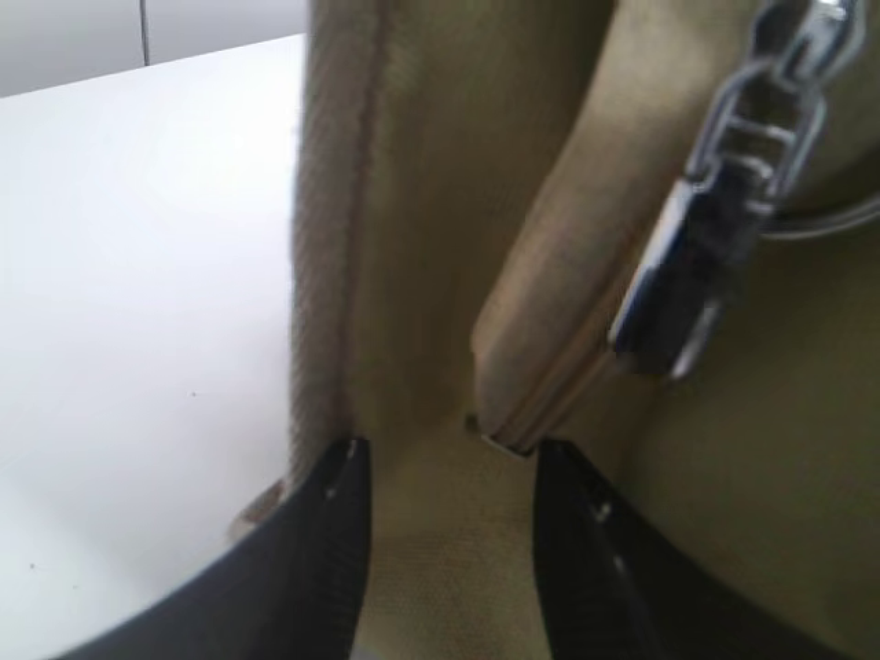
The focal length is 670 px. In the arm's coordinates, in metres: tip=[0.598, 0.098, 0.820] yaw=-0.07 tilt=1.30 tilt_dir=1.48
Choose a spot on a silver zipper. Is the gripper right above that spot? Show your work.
Silver zipper: pixel (701, 263)
Where the gripper would land: (430, 608)
Offset right in the image ≈ 0.023 m
Offset up in the image ≈ -0.010 m, after correcting for the viewing angle (in raw pixels, the point is above the landing spot)
Image right, in the arm's axes = (cos(yaw), sin(yaw)) = (cos(-0.07), sin(-0.07)) = (0.998, -0.070)
Image up, in the arm's axes = (-sin(yaw), cos(yaw)) = (0.070, 0.998)
Move = offset right × image right + offset up × image up = 0.023 × (0.998, -0.070) + (-0.010) × (0.070, 0.998) = (0.022, -0.012) m
Goal = tip + move = (0.598, 0.098) + (0.022, -0.012) = (0.620, 0.086) m
Length of the move = √(0.022² + (-0.012)²) = 0.025 m
Lined up (within 0.02 m)? 0.025 ≥ 0.02, so no
